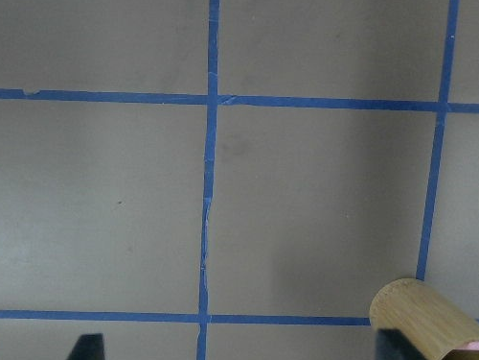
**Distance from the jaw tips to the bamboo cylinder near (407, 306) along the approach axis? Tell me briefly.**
275 mm from the fingertips.

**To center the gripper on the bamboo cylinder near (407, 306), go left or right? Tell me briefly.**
My answer: right.

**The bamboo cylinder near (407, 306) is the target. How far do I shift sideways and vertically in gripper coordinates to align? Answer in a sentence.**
The gripper should go 190 mm right and 100 mm down.

